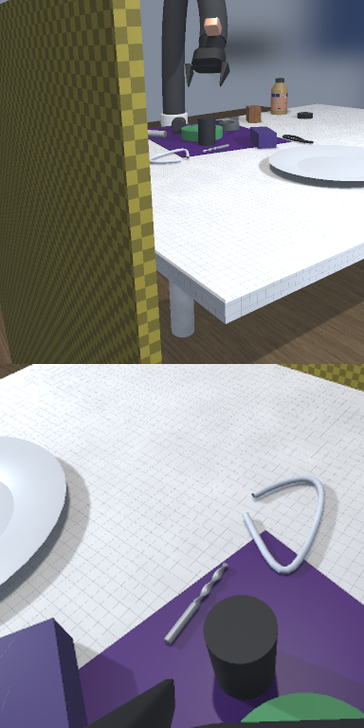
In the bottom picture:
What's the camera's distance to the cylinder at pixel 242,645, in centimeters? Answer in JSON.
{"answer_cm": 20.6}
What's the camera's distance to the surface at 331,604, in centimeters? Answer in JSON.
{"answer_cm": 27.9}
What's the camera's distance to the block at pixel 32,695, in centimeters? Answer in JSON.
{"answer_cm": 24.5}
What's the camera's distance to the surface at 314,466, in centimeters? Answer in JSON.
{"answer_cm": 38.4}
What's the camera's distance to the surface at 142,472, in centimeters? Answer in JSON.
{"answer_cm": 42.1}
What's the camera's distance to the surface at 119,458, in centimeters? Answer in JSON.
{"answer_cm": 44.1}
